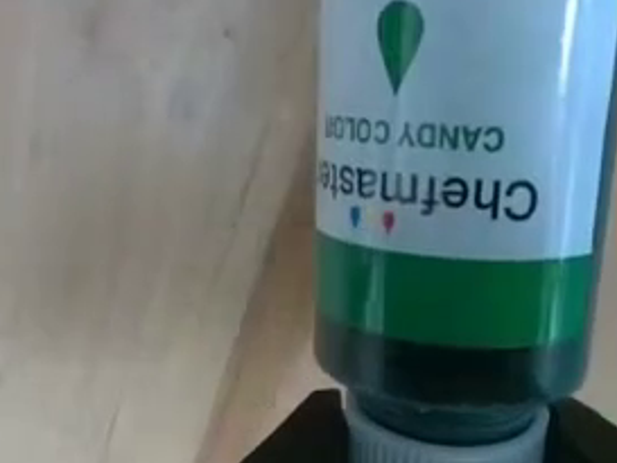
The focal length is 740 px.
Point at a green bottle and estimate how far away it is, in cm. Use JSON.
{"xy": [464, 154], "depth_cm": 7.6}
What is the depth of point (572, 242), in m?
0.081
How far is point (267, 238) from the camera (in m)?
0.122
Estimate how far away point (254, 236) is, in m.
0.122
